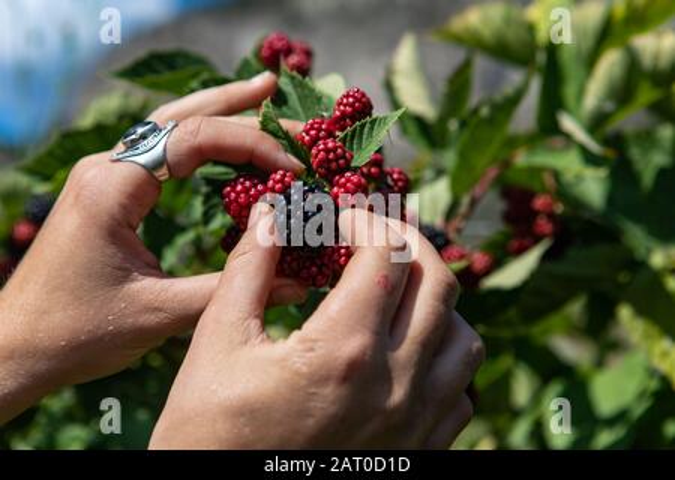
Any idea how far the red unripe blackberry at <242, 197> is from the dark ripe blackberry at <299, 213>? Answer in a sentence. A straight line from the red unripe blackberry at <242, 197> to the dark ripe blackberry at <299, 213> would be 3.3 cm long.
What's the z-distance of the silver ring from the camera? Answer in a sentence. The range from the camera to the silver ring is 52.7 cm.
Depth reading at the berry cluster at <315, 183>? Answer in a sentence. The estimated depth of the berry cluster at <315, 183> from the camera is 51.0 cm.
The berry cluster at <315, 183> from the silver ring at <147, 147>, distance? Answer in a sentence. The estimated distance from the silver ring at <147, 147> to the berry cluster at <315, 183> is 6.3 cm.
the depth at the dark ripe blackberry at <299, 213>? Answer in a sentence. The camera sees the dark ripe blackberry at <299, 213> at a depth of 48.1 cm.
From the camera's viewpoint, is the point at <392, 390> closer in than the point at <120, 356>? yes
